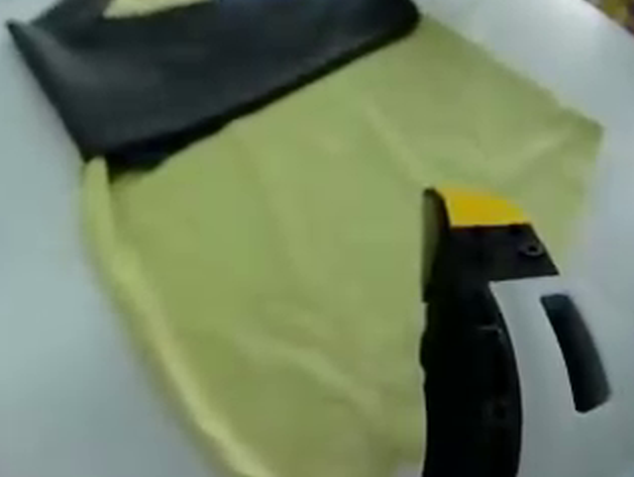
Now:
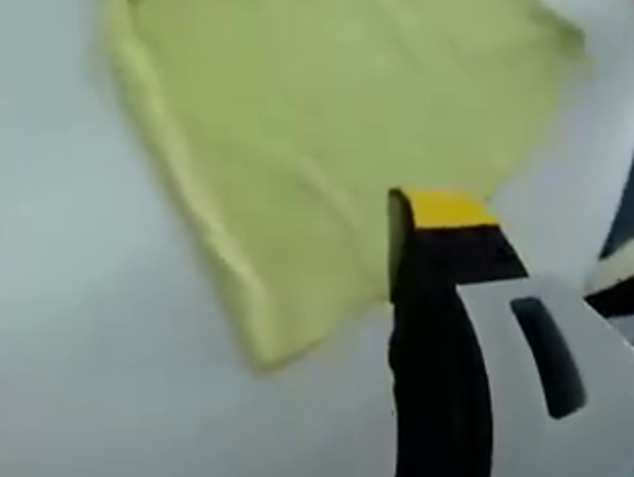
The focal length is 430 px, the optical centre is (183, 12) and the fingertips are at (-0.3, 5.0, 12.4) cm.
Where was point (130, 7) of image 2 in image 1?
[114, 204]
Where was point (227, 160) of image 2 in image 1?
[235, 376]
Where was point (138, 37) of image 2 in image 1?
[126, 241]
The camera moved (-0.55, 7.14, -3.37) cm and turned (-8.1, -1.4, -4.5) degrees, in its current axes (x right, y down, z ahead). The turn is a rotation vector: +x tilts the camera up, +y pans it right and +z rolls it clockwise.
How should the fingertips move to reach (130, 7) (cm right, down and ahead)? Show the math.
Same point in image 1: (114, 204)
Lens distortion: too large to triangulate
Depth ≈ 26.3 cm
Right of the camera = (x - centre x) × depth / focal length = (130 - 183) × 26.3 / 430 = -3.2 cm
Down from the camera = (y - centre y) × depth / focal length = (7 - 12) × 26.3 / 430 = -0.3 cm
From the fingertips = (right, down, depth) - fingertips = (-3.2, -0.3, 26.3) - (-0.3, 5.0, 12.4) = (-2.9, -5.3, 13.9) cm
Between the fingers? no
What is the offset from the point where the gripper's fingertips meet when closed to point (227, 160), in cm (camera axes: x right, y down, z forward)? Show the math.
Same point in image 1: (235, 376)
Lens distortion: too large to triangulate
Depth ≈ 19.3 cm
Right of the camera ≈ 2.1 cm
Down from the camera ≈ 6.9 cm
From the fingertips = (right, down, depth) - fingertips = (2.1, 6.9, 19.3) - (-0.3, 5.0, 12.4) = (2.4, 1.9, 6.9) cm
Between the fingers? no
